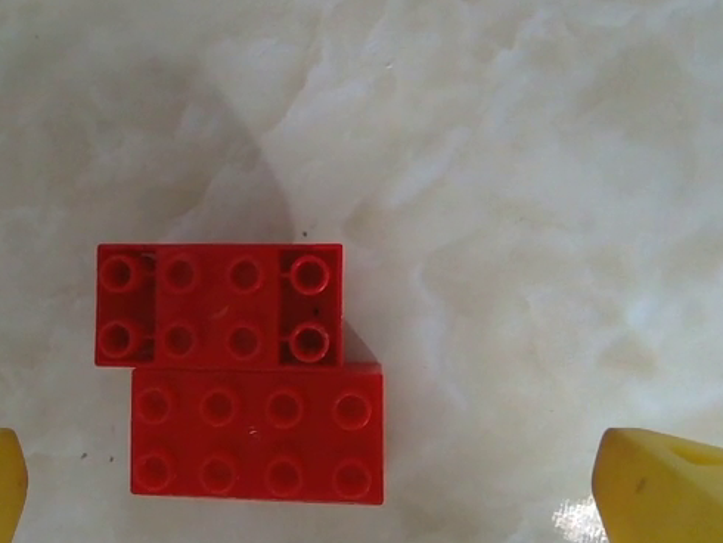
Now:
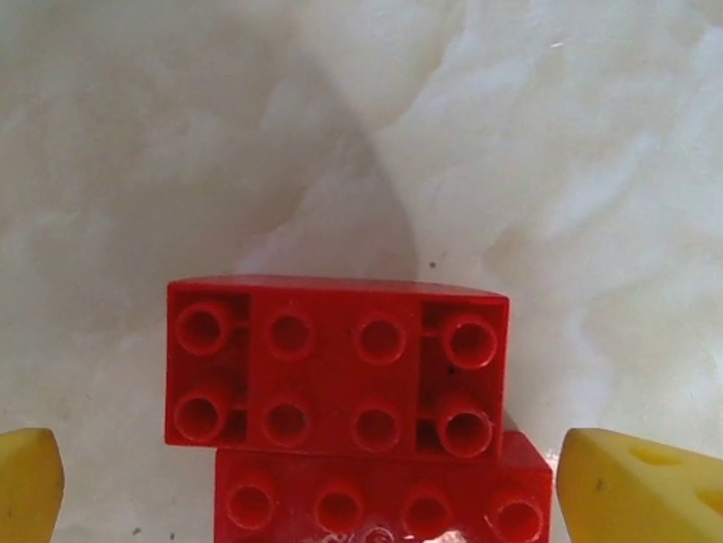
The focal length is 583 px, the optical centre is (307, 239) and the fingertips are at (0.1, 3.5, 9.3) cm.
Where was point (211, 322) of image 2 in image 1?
[125, 269]
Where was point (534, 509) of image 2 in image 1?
[363, 400]
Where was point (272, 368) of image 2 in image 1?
[168, 300]
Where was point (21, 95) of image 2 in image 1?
[3, 123]
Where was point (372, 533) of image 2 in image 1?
[244, 425]
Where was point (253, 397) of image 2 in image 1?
[157, 326]
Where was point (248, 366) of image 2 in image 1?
[155, 305]
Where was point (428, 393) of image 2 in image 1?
[290, 323]
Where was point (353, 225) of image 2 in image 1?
[244, 206]
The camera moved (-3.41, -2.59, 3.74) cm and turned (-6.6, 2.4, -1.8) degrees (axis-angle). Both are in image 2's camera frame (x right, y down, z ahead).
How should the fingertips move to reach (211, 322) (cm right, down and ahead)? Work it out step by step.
Same point in image 1: (125, 269)
Lens distortion: small
With the camera's turn undone = (125, 269) rotated by (6.6, -2.4, 1.8) degrees = (98, 195)
Disparity in y = 195 - 322 = -127 px
Pixels from centre = 195 - 239 = -44 px
Depth = (focal length × move down - pixels from centre × move ahead) / disparity = (583 × (-2.59) - (-44) × 3.74) / (-127) = (-1509.97 - (-164.56)) / (-127) = -1345.41 / (-127) = 10.6 cm
Right of the camera = (x - centre x) × depth / focal length = (211 - 307) × 10.6 / 583 = -1.7 cm
Down from the camera = (y - centre y) × depth / focal length = (322 - 239) × 10.6 / 583 = 1.5 cm
From the fingertips = (right, down, depth) - fingertips = (-1.7, 1.5, 10.6) - (0.1, 3.5, 9.3) = (-1.8, -2.0, 1.3) cm
Between the fingers? no
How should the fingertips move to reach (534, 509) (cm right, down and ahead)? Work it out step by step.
Same point in image 1: (363, 400)
Lens distortion: small
With the camera's turn undone = (363, 400) rotated by (6.6, -2.4, 1.8) degrees = (333, 331)
Disparity in x = 333 - 534 = -201 px
Pixels from centre = 333 - 307 = 26 px
Depth = (focal length × move right - pixels from centre × move ahead) / disparity = (583 × (-3.41) - 26 × 3.74) / (-201) = (-1988.03 - 97.24) / (-201) = -2085.27 / (-201) = 10.4 cm
Right of the camera = (x - centre x) × depth / focal length = (534 - 307) × 10.4 / 583 = 4.0 cm
Down from the camera = (y - centre y) × depth / focal length = (509 - 239) × 10.4 / 583 = 4.8 cm
From the fingertips = (right, down, depth) - fingertips = (4.0, 4.8, 10.4) - (0.1, 3.5, 9.3) = (3.9, 1.3, 1.1) cm
Between the fingers? maybe
